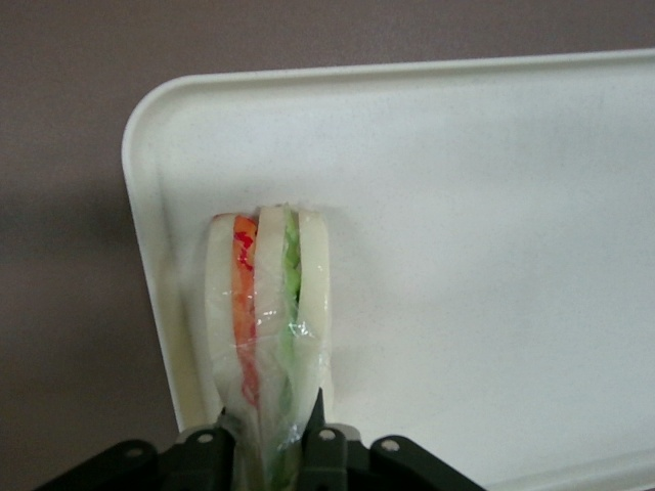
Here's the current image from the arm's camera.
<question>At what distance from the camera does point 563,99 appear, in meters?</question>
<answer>0.200 m.</answer>
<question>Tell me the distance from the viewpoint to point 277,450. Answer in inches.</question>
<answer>4.3 in.</answer>
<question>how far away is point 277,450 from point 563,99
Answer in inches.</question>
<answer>8.2 in.</answer>
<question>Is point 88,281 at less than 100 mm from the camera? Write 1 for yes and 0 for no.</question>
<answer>0</answer>
